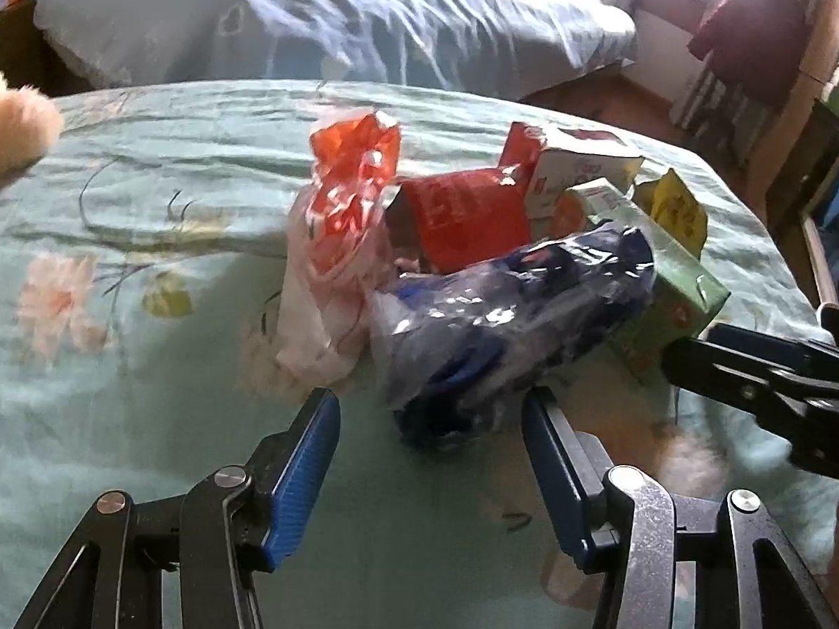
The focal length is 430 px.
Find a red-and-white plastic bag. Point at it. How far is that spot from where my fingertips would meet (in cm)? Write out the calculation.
Where the fingertips would meet: pixel (425, 399), depth ≈ 13.1 cm
Red-and-white plastic bag: pixel (341, 255), depth ≈ 14.4 cm
Ahead = object depth - fingertip depth = 14.4 - 13.1 = 1.3 cm
Right of the fingertips ≈ -2.9 cm
Down from the fingertips ≈ -4.6 cm
Distance = √(ahead² + right² + down²) = √(1.3² + (-2.9)² + (-4.6)²) = 5.6 cm
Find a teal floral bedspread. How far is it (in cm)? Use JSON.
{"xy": [82, 321], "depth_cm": 13.8}
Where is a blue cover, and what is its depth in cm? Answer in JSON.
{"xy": [240, 10], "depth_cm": 34.3}
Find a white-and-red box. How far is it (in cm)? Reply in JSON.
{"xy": [553, 157], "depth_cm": 20.7}
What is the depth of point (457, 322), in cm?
10.9
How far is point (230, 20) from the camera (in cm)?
34.5
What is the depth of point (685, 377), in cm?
13.7
